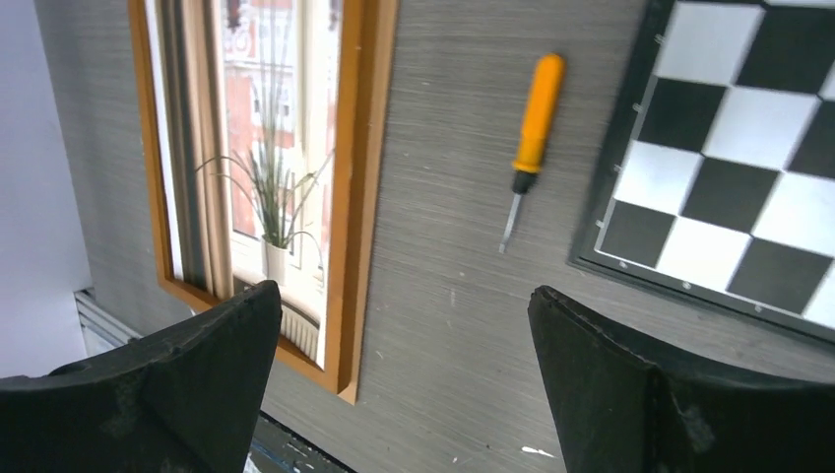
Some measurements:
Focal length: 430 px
How far does the yellow-handled screwdriver near x=544, y=93 sit to either side of the jaws, in m? No need to be exact. For the yellow-handled screwdriver near x=544, y=93: 0.09 metres to the right.
distance from fingertips to the black-and-white checkerboard near x=714, y=219, in m? No need to be exact. Roughly 0.19 metres.
Quick check: fingertips to the yellow-handled screwdriver near x=544, y=93, along the approach axis, how far, in m? No need to be exact. 0.16 metres more.
